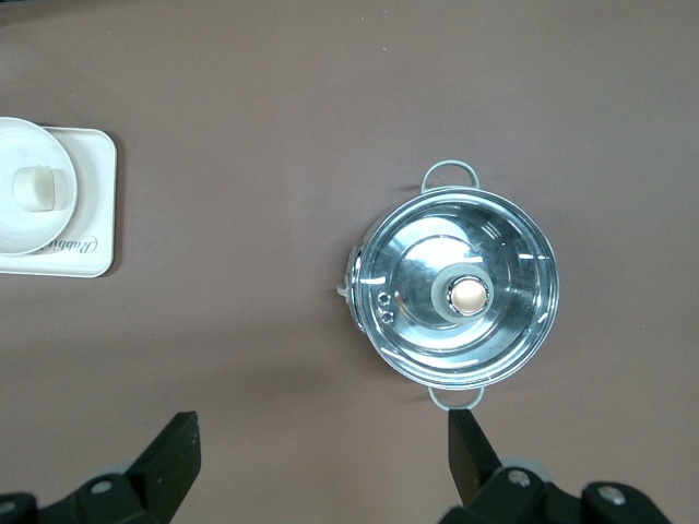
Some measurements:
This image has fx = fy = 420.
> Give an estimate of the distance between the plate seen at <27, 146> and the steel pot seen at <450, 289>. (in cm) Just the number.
64.4
